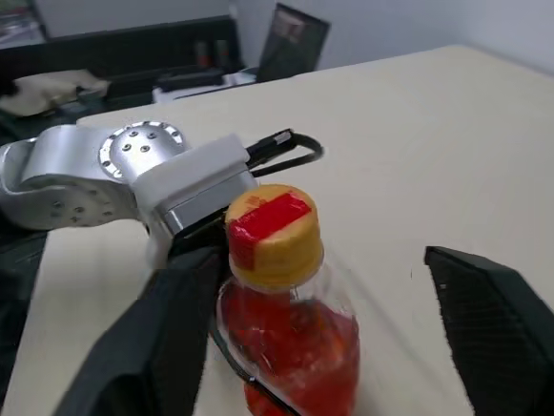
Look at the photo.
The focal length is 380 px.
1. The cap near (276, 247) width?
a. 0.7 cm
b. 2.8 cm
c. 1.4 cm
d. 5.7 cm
b
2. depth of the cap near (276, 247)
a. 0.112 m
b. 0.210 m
a
